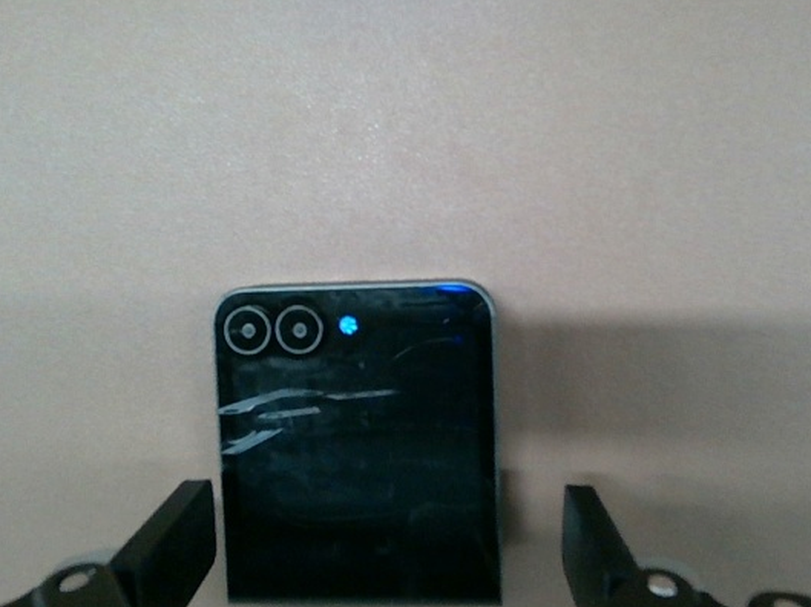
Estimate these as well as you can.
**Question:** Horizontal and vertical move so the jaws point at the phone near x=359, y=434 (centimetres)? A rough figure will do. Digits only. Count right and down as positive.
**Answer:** (-1, -2)

